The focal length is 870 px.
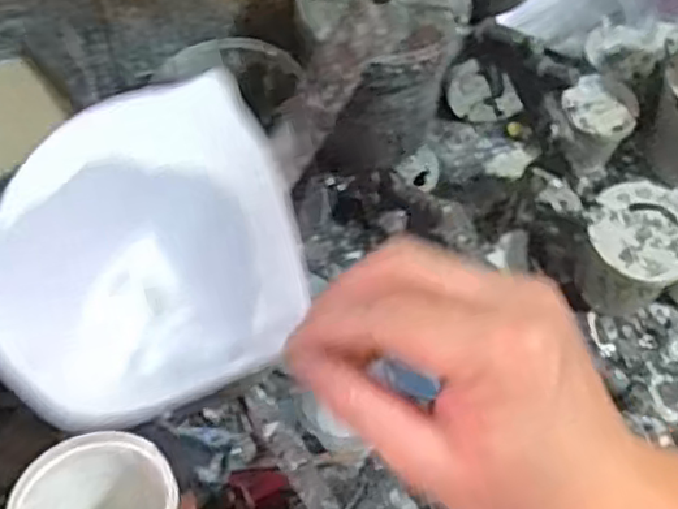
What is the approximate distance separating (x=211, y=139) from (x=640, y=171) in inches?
24.33

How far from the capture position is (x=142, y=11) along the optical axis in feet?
2.172

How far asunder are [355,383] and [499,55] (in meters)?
0.435

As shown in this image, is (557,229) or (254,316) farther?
(557,229)

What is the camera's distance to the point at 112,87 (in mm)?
704

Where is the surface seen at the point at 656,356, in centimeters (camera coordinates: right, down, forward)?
(27.6, 8.8, 74.2)

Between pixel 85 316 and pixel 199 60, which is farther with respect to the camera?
pixel 199 60

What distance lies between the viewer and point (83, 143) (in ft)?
1.048

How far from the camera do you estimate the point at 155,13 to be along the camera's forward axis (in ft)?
2.196

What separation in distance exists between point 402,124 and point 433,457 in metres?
0.281

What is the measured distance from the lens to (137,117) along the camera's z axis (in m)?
0.329

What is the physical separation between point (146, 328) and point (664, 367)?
528mm

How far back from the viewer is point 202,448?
2.218 ft

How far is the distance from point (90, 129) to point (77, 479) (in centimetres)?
17.8

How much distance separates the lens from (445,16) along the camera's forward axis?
480mm

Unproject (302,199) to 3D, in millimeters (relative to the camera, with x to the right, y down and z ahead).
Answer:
(-33, -50, 794)

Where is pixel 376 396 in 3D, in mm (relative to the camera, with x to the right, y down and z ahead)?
(13, 49, 299)

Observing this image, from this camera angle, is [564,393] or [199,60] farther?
[199,60]

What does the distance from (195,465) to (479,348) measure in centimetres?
44.1

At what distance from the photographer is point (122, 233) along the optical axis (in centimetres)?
34.6

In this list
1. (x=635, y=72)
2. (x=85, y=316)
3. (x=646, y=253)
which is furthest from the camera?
(x=635, y=72)

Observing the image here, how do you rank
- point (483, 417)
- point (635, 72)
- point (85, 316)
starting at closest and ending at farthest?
point (483, 417) → point (85, 316) → point (635, 72)

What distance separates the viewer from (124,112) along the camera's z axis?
32.6 cm
